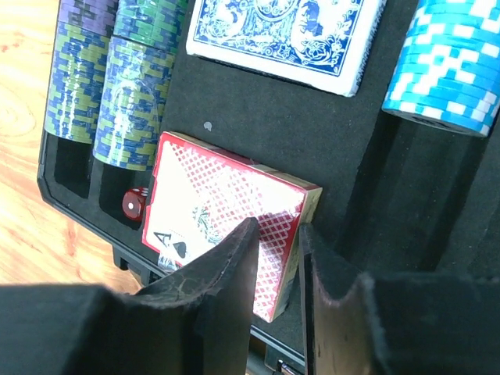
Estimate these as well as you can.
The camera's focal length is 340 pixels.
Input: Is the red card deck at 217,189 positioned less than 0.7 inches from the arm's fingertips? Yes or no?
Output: No.
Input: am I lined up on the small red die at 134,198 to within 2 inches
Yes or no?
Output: No.
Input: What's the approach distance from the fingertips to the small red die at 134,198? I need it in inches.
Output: Around 1.8 inches forward.
